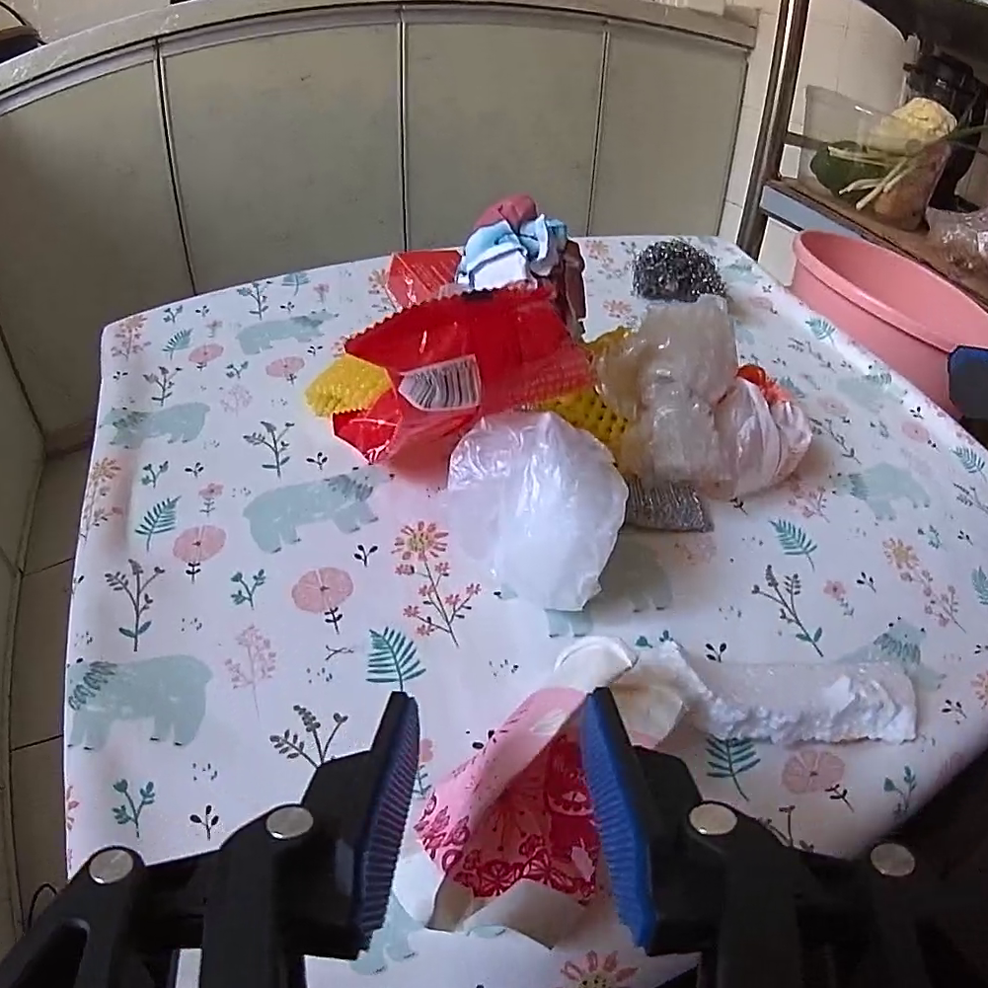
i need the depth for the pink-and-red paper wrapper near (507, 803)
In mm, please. 138 mm
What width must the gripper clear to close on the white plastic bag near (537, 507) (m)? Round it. 0.06 m
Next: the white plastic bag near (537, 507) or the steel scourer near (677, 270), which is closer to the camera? The white plastic bag
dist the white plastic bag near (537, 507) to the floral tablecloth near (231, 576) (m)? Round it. 0.12 m
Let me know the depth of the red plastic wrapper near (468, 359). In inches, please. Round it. 7 in
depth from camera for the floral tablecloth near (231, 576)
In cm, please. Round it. 22 cm
